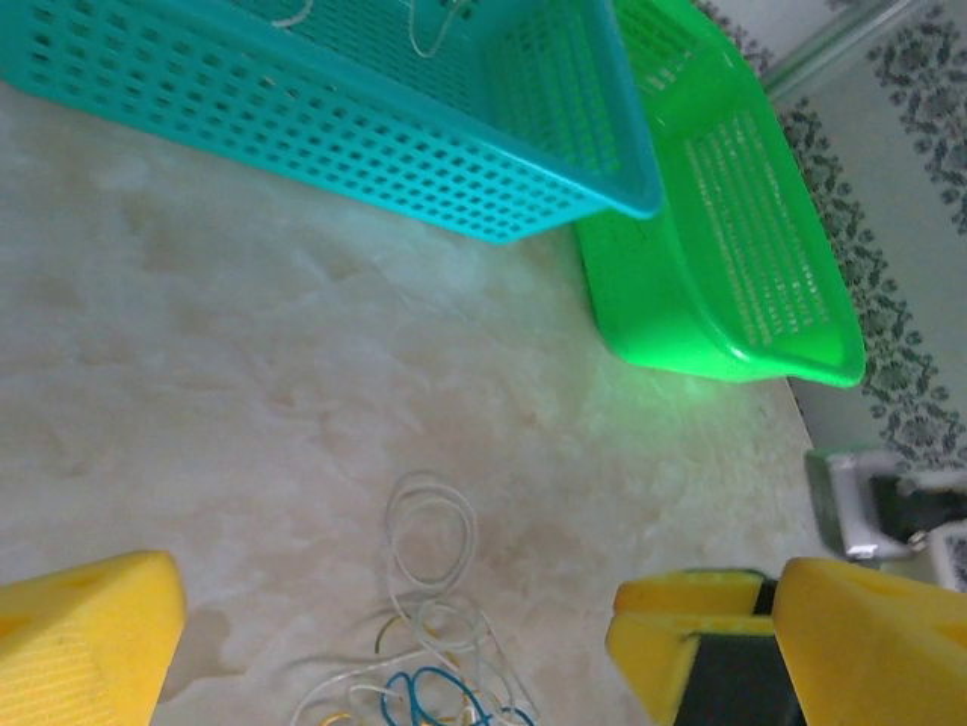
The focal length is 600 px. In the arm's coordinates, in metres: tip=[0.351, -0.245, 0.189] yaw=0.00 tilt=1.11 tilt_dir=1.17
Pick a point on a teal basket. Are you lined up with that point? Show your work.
Teal basket: pixel (499, 139)
Where the gripper would land if it went straight down: (178, 647)
Gap right in the picture ≈ 0.058 m
Gap up in the picture ≈ 0.202 m
Picture right, in the arm's axes = (cos(yaw), sin(yaw)) = (cos(0.00), sin(0.00)) = (1.000, 0.000)
Picture up, in the arm's axes = (-sin(yaw), cos(yaw)) = (0.000, 1.000)
Move = gap right × picture right + gap up × picture up = 0.058 × (1.000, 0.000) + 0.202 × (0.000, 1.000) = (0.058, 0.202) m
Target = tip + move = (0.351, -0.245) + (0.058, 0.202) = (0.409, -0.043) m
Length of the move = √(0.058² + 0.202²) = 0.210 m
Lined up (within 0.02 m)? 0.210 ≥ 0.02, so no
